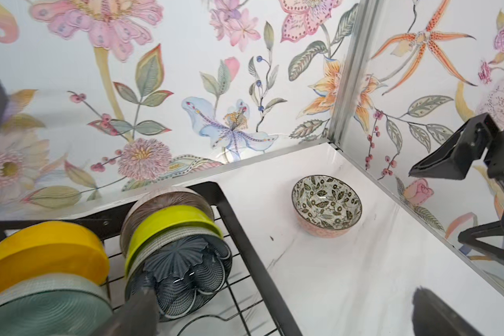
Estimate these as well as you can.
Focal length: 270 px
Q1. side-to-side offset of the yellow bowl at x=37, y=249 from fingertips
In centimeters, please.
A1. 23.7 cm left

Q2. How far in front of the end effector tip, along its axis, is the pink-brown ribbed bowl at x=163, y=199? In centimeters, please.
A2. 20.8 cm

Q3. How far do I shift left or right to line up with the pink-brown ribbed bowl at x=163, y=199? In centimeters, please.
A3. 14.4 cm left

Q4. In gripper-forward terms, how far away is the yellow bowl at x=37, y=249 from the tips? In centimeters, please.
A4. 13.4 cm

